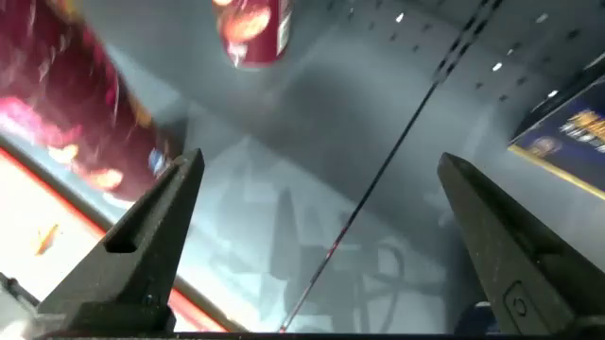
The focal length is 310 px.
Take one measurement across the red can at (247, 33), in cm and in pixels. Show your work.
Actual span: about 6.5 cm
Opposite edges: (219, 33), (288, 33)
Span in pixels = 288 - 219 = 69 px
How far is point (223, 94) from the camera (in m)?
0.302
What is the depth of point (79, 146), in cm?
16.3
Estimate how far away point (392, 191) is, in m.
0.272
